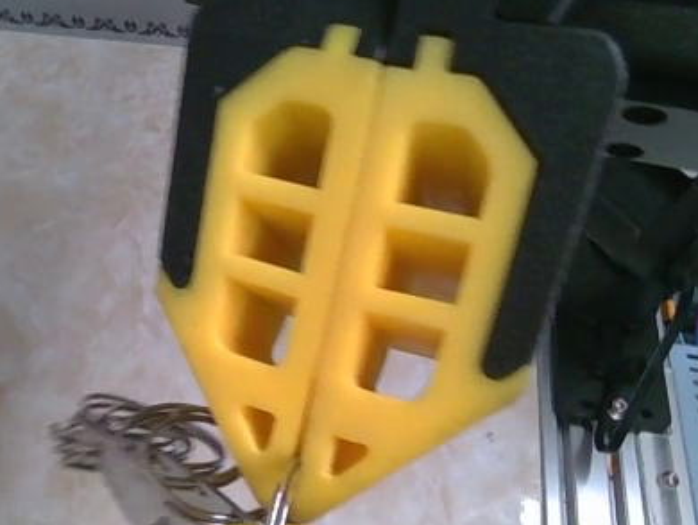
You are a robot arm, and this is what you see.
So how far away from us is point (204, 38) in this picture? Report lengths in inches. No need to be exact. Digits only.
4
Which is nearer in depth, point (269, 382) or point (661, 296)?
point (269, 382)
How far back is point (161, 366) relative to point (22, 518), as seen by the camera? Report lengths in inches. No need to be exact. Digits only.
3
